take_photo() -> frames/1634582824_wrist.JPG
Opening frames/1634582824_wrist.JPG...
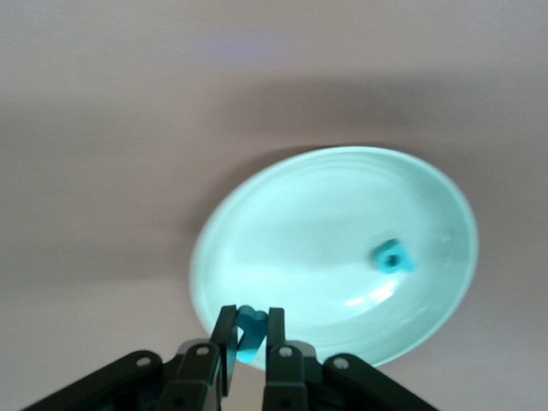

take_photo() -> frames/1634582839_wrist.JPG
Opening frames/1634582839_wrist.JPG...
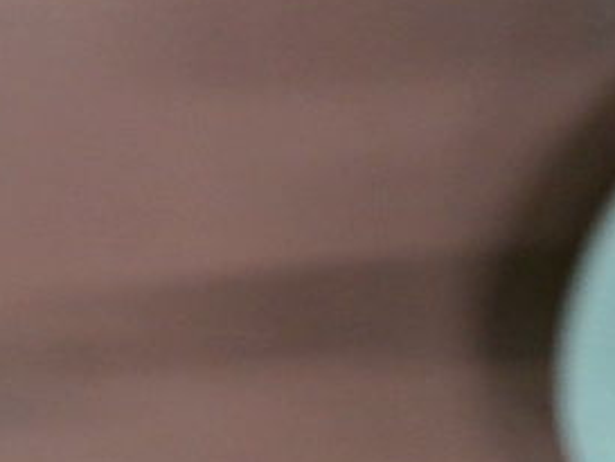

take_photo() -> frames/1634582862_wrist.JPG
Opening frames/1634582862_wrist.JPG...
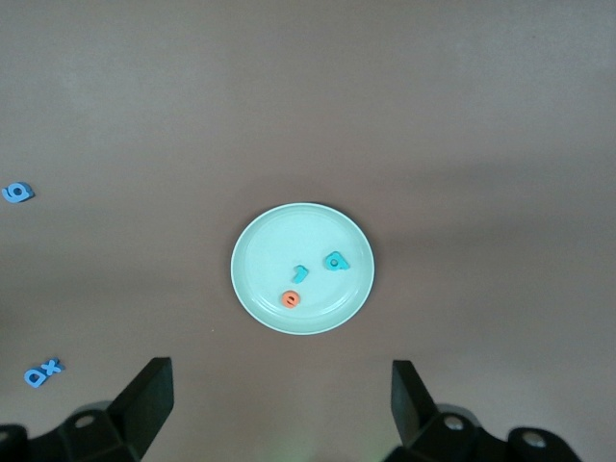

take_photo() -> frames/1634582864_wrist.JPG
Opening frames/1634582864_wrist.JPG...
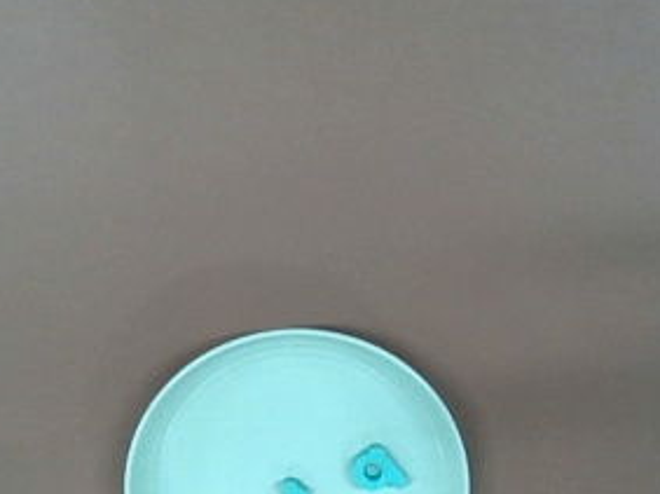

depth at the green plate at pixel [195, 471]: 52.7 cm
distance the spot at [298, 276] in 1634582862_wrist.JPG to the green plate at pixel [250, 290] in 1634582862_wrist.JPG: 7.3 cm
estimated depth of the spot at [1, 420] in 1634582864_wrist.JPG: 52.4 cm
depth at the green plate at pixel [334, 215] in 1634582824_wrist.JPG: 23.4 cm
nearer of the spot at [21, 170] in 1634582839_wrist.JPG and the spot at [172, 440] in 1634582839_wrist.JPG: the spot at [21, 170] in 1634582839_wrist.JPG
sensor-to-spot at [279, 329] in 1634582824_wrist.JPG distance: 13.7 cm
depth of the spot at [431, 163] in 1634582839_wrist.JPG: 24.7 cm
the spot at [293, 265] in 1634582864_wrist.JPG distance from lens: 51.5 cm
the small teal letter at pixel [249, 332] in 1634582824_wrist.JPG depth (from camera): 14.6 cm
